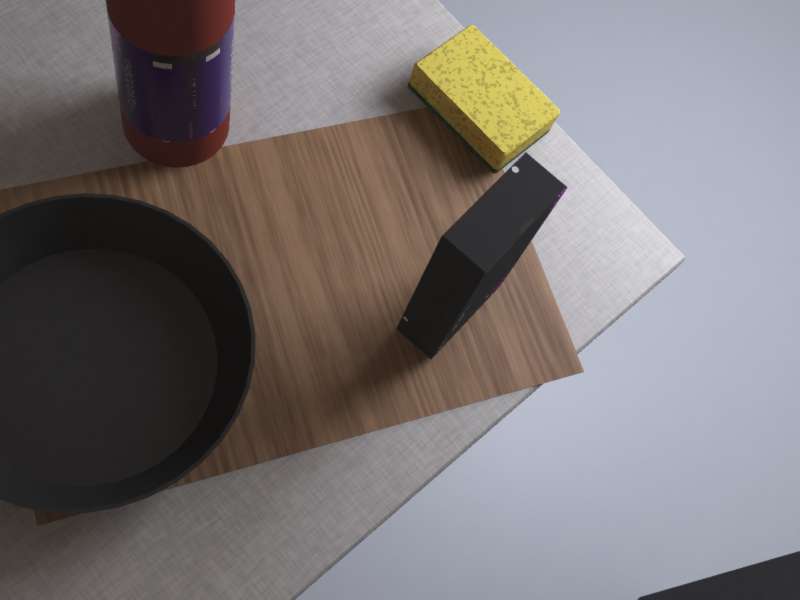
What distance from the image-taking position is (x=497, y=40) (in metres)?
1.77

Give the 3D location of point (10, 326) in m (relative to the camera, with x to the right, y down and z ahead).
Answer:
(-0.290, 0.020, 0.767)

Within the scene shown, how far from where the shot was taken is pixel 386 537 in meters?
1.41

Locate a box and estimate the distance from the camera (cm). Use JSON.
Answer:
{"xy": [479, 253], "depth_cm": 66.7}

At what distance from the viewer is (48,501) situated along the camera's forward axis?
0.69 metres

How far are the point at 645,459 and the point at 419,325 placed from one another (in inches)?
33.12

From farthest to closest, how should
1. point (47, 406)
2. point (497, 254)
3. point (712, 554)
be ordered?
point (712, 554) → point (47, 406) → point (497, 254)

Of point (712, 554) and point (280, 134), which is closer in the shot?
point (280, 134)

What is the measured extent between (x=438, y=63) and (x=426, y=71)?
1.4cm

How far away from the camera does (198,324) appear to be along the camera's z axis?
0.79m

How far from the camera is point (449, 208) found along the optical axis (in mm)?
875

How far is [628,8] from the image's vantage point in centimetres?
184.4

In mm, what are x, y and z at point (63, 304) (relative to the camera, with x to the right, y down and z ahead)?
(-255, 3, 781)

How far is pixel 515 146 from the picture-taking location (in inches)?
34.29

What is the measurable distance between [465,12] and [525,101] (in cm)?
94.5

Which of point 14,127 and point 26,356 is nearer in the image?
point 26,356

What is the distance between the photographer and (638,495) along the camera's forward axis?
1501mm

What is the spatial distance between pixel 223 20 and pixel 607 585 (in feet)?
3.39
